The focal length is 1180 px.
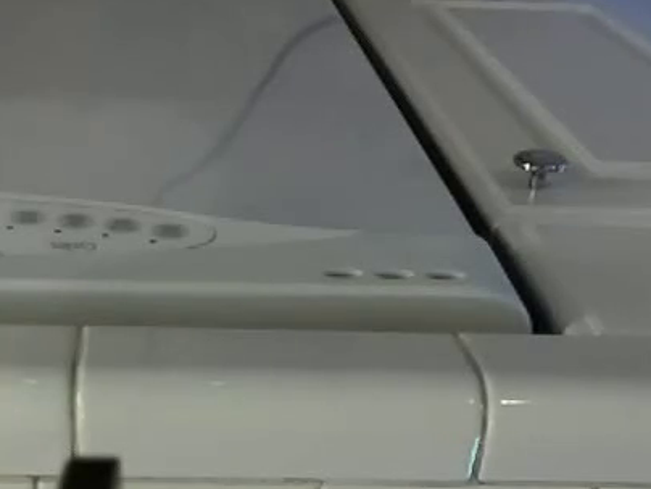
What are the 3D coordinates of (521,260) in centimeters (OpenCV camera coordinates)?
(9.3, 0.9, 58.3)

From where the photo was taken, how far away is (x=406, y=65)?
899mm

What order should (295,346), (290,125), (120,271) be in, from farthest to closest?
(290,125), (120,271), (295,346)

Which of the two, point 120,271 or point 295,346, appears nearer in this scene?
point 295,346

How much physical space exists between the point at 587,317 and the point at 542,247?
7.7 cm

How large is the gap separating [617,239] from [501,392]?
0.582 ft

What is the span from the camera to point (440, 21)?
103.8 centimetres

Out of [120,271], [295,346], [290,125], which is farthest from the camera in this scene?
[290,125]

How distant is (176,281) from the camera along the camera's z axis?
1.676 feet

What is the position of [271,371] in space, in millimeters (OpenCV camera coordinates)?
(-21, 49, 449)

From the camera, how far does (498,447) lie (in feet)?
1.522

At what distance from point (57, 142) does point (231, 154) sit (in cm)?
10.1

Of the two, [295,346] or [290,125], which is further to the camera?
[290,125]

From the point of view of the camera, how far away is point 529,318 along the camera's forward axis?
0.546 m

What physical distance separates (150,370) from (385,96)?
1.402 feet

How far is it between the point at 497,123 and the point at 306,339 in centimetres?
34.2

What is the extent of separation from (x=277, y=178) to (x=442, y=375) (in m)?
0.225

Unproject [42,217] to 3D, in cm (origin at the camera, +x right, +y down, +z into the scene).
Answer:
(-13.7, -1.3, 56.7)

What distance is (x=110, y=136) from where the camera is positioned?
0.695 metres

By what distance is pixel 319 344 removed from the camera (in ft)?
1.541

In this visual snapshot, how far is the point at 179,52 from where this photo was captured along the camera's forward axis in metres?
0.896

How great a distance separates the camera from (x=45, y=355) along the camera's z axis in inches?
17.45
